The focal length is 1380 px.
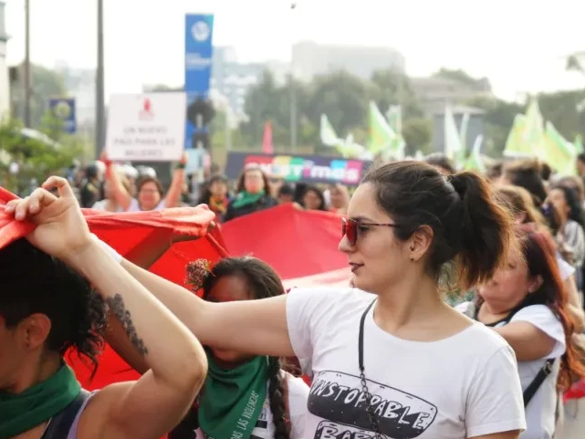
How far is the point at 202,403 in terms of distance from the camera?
13.1ft

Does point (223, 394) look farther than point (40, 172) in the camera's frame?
No

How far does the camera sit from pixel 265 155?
74.6 ft

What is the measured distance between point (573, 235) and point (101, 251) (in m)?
8.80

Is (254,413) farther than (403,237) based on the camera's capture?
Yes

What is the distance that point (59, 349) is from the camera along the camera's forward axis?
3.05 metres

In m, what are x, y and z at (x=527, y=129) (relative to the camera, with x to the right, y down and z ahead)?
(6.17, -2.37, 36.06)

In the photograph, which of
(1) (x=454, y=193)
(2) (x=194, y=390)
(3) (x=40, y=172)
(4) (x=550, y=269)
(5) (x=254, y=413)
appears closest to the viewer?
(2) (x=194, y=390)

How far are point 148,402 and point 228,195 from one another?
16706 mm

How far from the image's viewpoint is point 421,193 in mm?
3230

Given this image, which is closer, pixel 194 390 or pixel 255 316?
pixel 194 390

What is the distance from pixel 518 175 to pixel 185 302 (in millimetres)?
4987

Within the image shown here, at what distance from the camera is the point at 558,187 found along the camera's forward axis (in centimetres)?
1088

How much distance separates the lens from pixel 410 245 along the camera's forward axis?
127 inches

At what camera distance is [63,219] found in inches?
109

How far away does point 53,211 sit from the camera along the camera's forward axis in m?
2.77

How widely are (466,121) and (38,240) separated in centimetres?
4764

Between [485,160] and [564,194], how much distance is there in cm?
3870

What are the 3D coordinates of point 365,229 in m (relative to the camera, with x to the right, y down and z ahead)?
(0.17, 0.02, 3.22)

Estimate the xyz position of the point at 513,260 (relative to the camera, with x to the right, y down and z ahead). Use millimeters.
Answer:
(762, 142, 4752)

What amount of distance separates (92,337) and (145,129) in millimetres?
13217

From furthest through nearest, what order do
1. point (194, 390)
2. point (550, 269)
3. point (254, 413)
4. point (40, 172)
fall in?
point (40, 172)
point (550, 269)
point (254, 413)
point (194, 390)

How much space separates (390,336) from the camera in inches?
123
